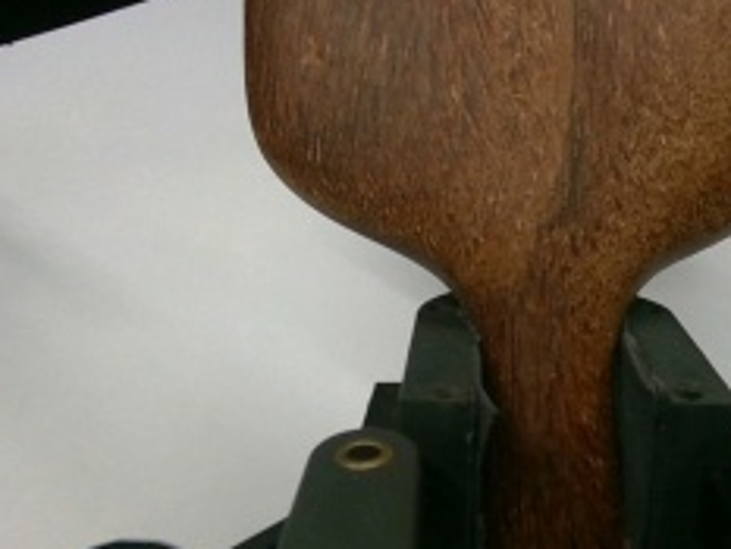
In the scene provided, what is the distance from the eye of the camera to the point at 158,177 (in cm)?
36.3

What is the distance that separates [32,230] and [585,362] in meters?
0.320

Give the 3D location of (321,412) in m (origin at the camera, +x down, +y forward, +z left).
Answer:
(0.048, 0.241, 0.014)

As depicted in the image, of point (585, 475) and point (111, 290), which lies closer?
point (585, 475)

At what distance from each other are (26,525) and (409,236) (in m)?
0.199

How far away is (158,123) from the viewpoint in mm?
403

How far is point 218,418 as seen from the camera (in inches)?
9.62

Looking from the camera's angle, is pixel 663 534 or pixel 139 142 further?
pixel 139 142

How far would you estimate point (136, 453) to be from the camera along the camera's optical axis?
9.38 inches

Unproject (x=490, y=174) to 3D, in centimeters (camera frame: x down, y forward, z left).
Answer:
(-1.1, 7.3, -1.4)

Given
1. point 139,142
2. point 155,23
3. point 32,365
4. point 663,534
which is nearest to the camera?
point 663,534

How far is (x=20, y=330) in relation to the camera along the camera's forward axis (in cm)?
28.9

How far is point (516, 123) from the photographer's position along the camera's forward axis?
2.86 inches

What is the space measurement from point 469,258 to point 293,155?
0.073 ft

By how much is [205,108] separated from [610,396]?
0.377 metres

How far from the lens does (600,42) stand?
0.071 metres

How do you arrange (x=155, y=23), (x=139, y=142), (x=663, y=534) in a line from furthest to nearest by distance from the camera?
1. (x=155, y=23)
2. (x=139, y=142)
3. (x=663, y=534)

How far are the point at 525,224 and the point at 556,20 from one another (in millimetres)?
22

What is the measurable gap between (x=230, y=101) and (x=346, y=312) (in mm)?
194

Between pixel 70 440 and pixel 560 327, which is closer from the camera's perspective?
pixel 560 327

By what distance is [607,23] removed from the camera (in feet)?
0.235

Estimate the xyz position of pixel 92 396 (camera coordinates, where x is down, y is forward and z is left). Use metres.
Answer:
(0.044, 0.259, 0.095)

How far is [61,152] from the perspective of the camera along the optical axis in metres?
0.389
